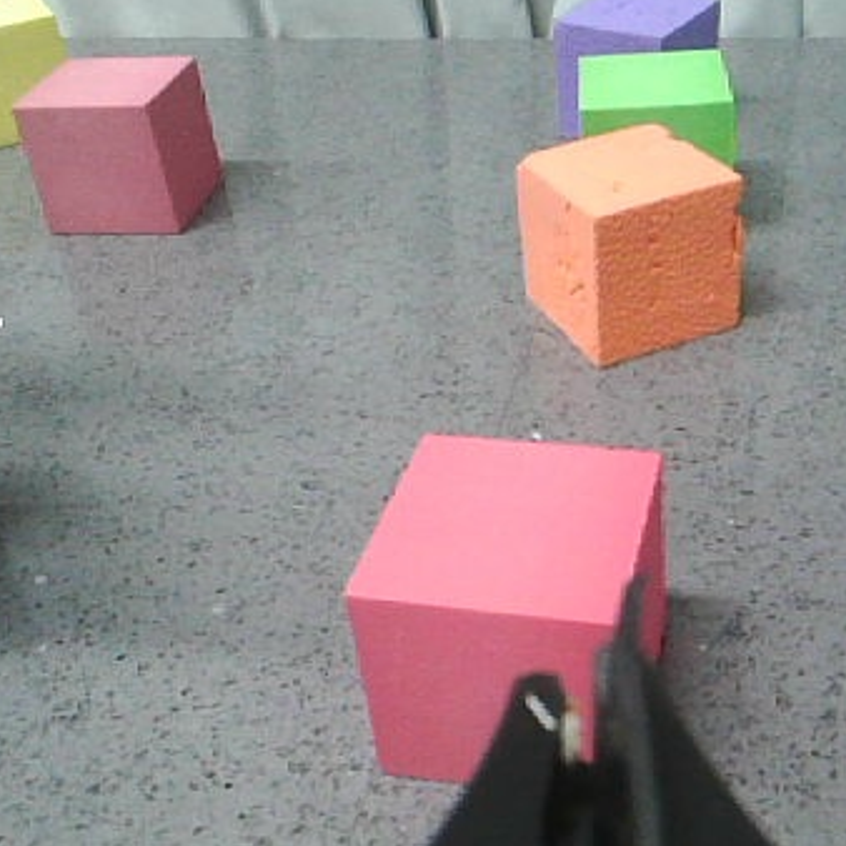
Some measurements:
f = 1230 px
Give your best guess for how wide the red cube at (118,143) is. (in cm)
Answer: 8.1 centimetres
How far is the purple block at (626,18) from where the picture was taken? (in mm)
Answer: 580 millimetres
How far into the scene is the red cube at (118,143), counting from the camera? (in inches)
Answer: 20.8 inches
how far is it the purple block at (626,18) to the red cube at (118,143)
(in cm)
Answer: 23.6 centimetres
